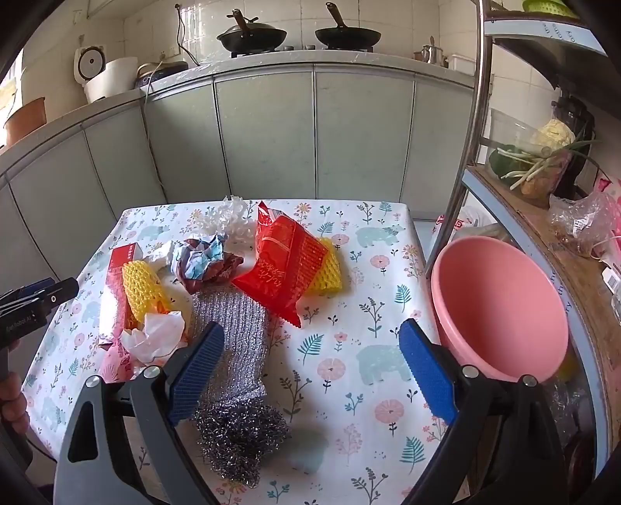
Query: Please determine how far apart the point at 440,202 and the point at 244,395 are. In m, please. No need to be exact. Digits only.
Result: 1.20
Query: I'd like to know which is nearer the camera: the point at 341,112 or the point at 341,289.
Result: point at 341,289
Query: Between the point at 285,297 and the point at 341,289, how far is it, in m? No need to be exact. Digits only.
Result: 0.07
